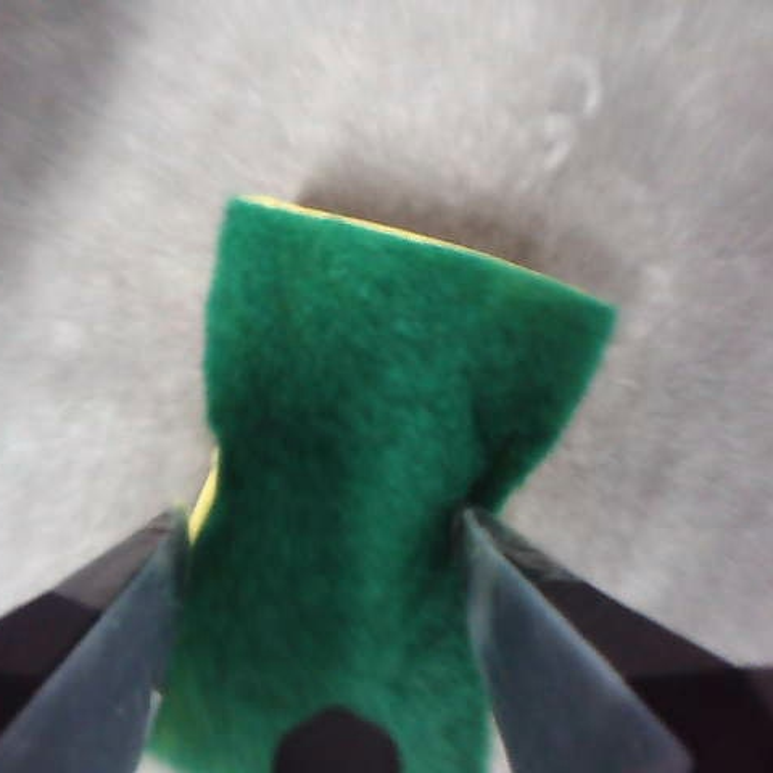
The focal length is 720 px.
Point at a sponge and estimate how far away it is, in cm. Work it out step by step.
Position in the image: (396, 374)
Edges: (313, 722), (426, 239)
Size in the image = √((426 − 313)² + (722 − 239)²) = 496 px
Physical size ≈ 8.4 cm
Distance = focal length × physical size / size in the image = 720 × 8.4 / 496 = 12.2 cm
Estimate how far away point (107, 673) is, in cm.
9.2
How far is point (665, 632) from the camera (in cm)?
8.9
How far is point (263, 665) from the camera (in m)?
0.123
